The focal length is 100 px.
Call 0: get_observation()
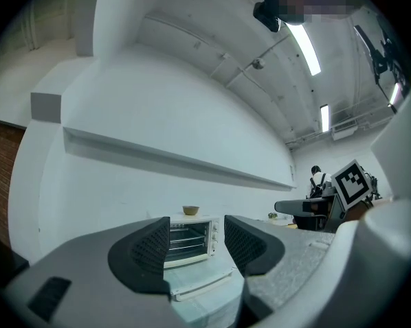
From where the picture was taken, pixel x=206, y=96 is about 125.0 cm away.
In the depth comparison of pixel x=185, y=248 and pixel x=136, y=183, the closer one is pixel x=185, y=248.
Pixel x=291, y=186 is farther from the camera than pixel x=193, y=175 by 180.8 cm.
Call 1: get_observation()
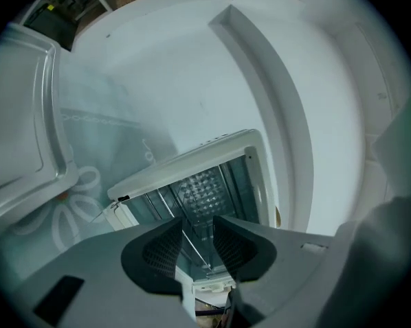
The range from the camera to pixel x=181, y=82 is 43.0 cm.
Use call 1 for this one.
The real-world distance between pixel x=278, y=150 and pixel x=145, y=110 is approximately 75.0 cm.
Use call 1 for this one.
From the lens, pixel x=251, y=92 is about 46.5 cm away.
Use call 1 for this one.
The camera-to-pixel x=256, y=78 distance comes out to 45.0 cm.
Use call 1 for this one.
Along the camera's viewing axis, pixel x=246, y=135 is 12.2 cm out.
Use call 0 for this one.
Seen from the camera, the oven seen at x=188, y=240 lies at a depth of 57.6 cm.
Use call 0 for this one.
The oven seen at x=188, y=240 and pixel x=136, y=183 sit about 56.5 cm from each other.
